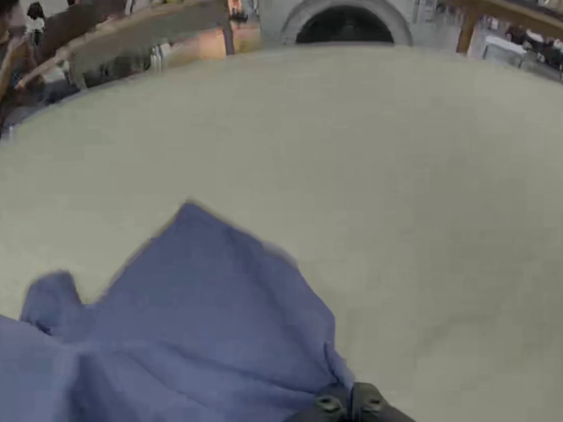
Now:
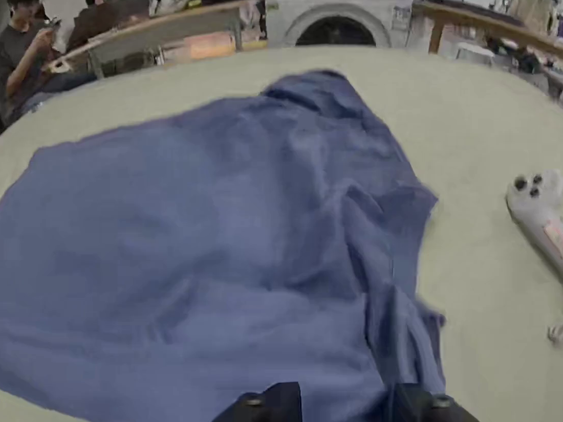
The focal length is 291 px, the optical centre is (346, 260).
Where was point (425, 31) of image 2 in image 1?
[452, 26]
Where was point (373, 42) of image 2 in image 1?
[391, 39]
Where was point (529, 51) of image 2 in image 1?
[555, 46]
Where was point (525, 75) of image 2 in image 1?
[552, 71]
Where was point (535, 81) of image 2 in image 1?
[562, 78]
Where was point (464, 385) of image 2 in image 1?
out of view
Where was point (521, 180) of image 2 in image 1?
out of view
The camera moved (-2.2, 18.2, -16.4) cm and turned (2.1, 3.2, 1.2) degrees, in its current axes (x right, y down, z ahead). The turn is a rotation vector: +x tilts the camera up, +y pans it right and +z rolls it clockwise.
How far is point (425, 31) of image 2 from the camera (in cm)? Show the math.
In image 1: (452, 26)
Lens distortion: too large to triangulate
Depth by eye ≈ 96.6 cm
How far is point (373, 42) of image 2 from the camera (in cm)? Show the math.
In image 1: (391, 39)
Lens distortion: too large to triangulate
Depth by eye ≈ 100.3 cm
